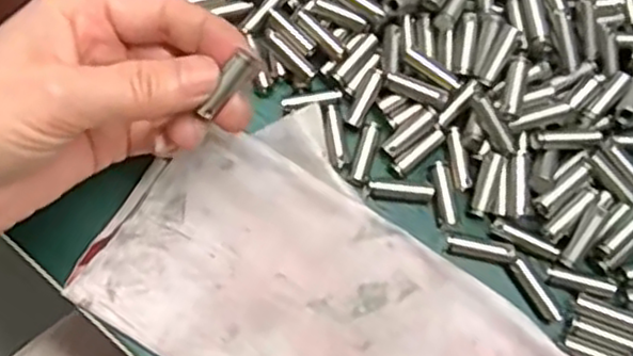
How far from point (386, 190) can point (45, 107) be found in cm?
13.9

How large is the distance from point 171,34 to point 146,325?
107 millimetres

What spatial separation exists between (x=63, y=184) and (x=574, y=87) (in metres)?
0.198

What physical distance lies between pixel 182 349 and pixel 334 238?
6.9cm

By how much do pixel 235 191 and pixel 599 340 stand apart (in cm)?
14.0

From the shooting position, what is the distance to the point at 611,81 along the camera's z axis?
1.012 feet

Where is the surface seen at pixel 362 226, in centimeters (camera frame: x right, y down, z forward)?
(1.6, 1.8, 29.0)

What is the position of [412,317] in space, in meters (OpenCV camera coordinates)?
(0.033, 0.050, 0.285)

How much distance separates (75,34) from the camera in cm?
23.2

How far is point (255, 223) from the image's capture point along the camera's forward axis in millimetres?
288

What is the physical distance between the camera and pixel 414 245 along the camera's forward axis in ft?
0.958

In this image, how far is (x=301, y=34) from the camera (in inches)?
11.75

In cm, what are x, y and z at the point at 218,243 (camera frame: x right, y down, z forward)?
(-3.8, 2.5, 28.6)

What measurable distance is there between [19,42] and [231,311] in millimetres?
124

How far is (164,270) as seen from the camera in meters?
0.282

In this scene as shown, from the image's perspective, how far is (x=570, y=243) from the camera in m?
0.290

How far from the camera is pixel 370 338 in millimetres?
282

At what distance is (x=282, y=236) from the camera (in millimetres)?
287
